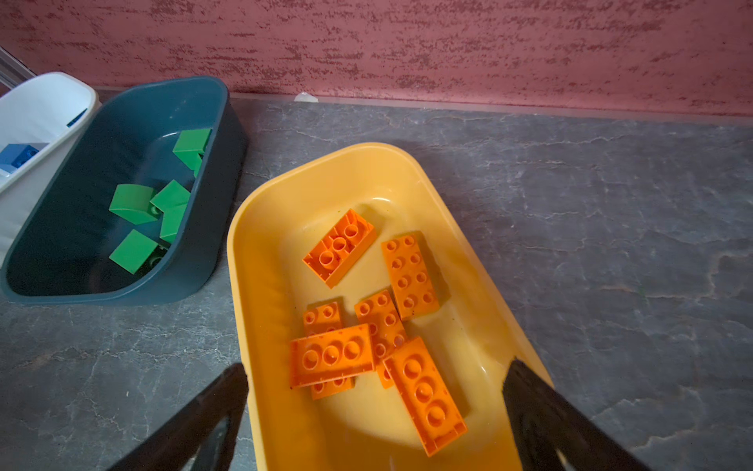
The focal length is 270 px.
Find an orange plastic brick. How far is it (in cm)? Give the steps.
Position in the image: (338, 251)
Endpoints: (317, 274), (366, 221)
Span in the image = √((366 − 317)² + (274 − 221)²) = 72 px
True span ≈ 6.4 cm
Depth = focal length × true span / span in the image = 270 × 6.4 / 72 = 24.0 cm
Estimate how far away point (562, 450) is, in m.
0.065
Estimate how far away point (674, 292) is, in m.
0.212
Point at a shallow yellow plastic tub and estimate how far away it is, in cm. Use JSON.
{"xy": [349, 430], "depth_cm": 19.7}
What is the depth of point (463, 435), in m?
0.187
